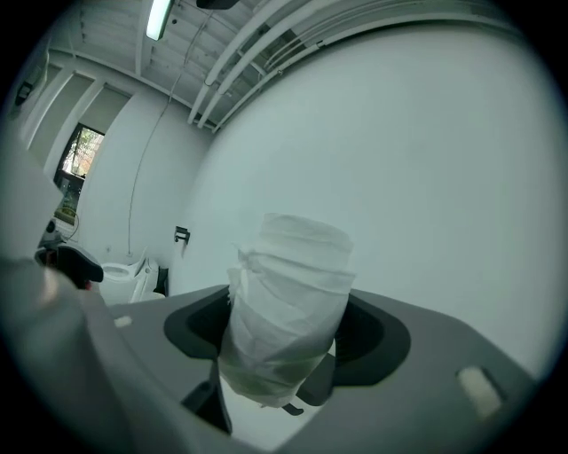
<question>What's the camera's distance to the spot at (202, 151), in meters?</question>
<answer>Around 1.830 m.</answer>
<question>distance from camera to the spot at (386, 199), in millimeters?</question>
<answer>The depth is 182 mm.</answer>
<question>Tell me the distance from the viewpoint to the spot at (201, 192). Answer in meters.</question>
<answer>Depth: 1.017 m.</answer>
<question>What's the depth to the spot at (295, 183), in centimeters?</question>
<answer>About 31.9 cm from the camera.</answer>
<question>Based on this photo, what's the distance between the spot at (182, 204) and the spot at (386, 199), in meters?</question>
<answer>That's roughly 2.283 m.</answer>
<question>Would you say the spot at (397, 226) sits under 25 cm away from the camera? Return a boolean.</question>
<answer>True</answer>
